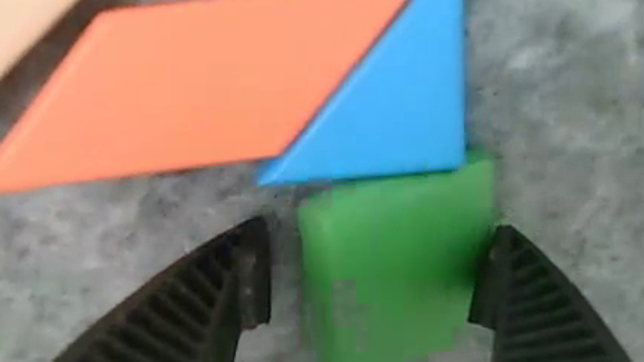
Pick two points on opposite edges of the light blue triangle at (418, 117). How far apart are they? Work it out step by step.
Real size ≈ 2.4 cm
Opposite edges: (357, 65), (465, 157)
Size in the image = √((465 - 357)² + (157 - 65)²) = 142 px
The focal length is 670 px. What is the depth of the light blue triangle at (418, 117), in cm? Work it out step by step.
Distance = focal length · real size / size in the image = 670 · 2.4 / 142 = 11.3 cm
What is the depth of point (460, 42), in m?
0.106
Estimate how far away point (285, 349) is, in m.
0.130
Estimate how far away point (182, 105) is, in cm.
10.3
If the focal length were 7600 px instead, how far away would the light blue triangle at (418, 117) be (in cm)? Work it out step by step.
Distance = focal length · real size / size in the image = 7600 · 2.4 / 142 = 128.5 cm
